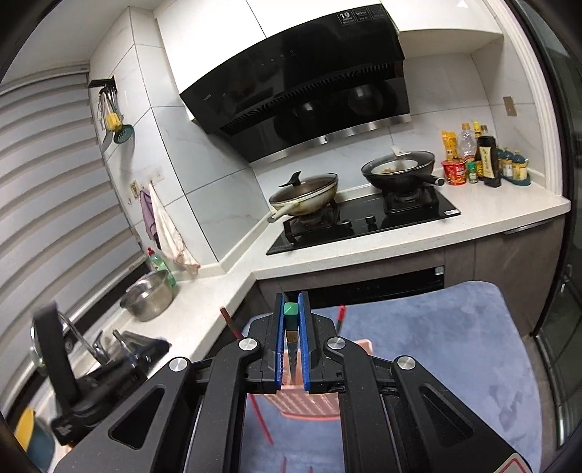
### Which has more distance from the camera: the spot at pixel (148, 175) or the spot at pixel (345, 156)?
The spot at pixel (345, 156).

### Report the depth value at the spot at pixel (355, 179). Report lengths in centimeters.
113.8 cm.

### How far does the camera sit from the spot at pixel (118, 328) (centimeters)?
74.1 cm.

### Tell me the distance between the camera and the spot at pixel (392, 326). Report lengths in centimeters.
44.1 cm.

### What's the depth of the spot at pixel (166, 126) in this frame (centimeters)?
69.9 cm.

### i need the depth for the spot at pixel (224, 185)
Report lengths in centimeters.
100.8 cm.

